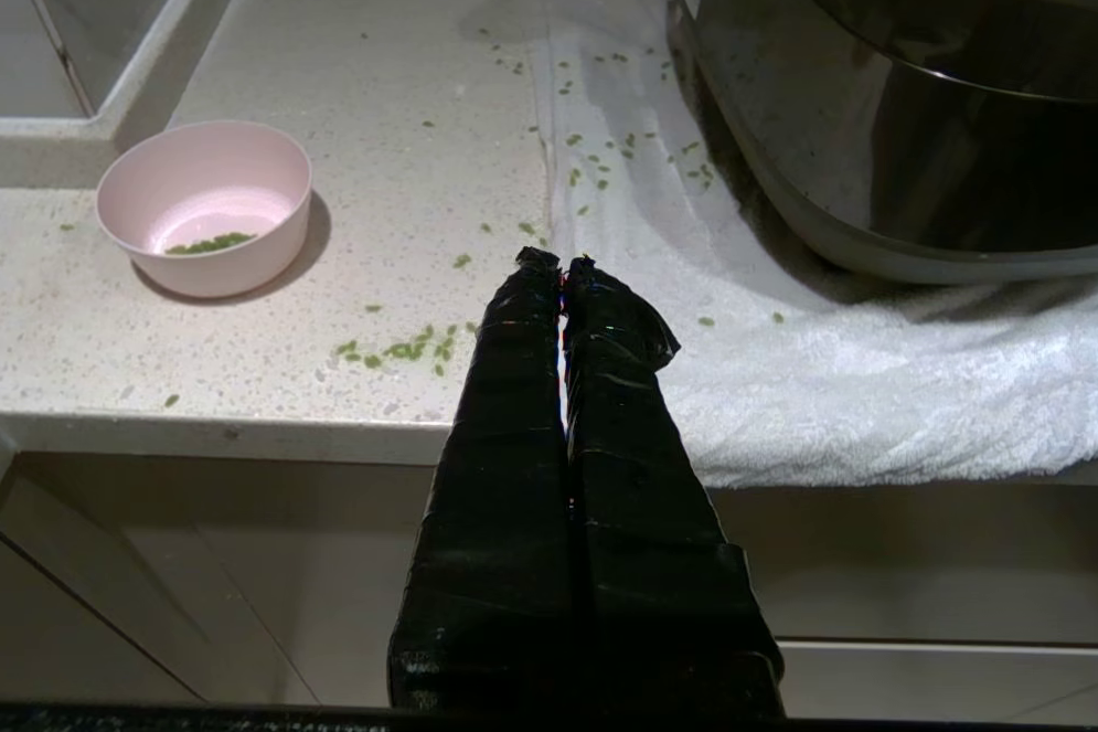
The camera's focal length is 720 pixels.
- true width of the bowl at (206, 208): 11.7 centimetres
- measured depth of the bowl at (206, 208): 45.1 centimetres
